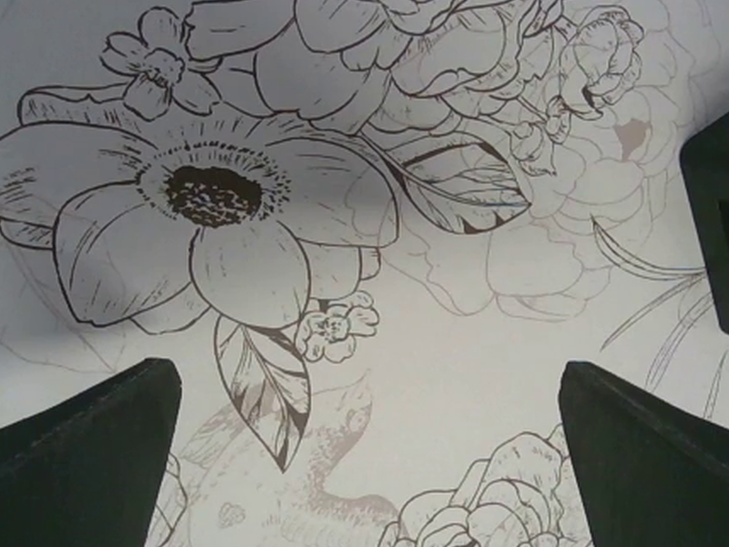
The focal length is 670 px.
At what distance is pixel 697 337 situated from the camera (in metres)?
0.245

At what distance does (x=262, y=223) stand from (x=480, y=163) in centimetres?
6.4

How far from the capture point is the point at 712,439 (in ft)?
0.302

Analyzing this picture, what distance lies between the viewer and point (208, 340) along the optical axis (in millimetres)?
174

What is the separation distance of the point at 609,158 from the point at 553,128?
2.4 cm

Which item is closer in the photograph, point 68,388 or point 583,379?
point 583,379

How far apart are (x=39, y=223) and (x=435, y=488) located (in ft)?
0.472

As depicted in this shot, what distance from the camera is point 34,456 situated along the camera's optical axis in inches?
3.62

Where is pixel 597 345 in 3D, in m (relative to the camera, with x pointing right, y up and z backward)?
(0.080, -0.025, -0.227)

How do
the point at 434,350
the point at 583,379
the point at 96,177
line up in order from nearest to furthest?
the point at 583,379 → the point at 96,177 → the point at 434,350

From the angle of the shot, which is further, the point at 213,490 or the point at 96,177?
the point at 213,490

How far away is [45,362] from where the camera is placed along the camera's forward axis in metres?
0.160

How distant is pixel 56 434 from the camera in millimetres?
99

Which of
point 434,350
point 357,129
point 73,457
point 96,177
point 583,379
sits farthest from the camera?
point 434,350

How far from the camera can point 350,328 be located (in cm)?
18.8

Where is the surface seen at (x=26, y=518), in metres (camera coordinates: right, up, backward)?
(-0.046, -0.033, -0.089)

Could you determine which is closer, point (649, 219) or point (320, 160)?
point (320, 160)

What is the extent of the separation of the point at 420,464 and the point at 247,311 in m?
0.080

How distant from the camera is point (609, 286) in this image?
8.70 inches

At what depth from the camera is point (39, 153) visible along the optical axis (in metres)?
0.147

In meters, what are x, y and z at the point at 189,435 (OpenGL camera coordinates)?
(-0.047, -0.044, -0.179)

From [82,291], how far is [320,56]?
0.080m
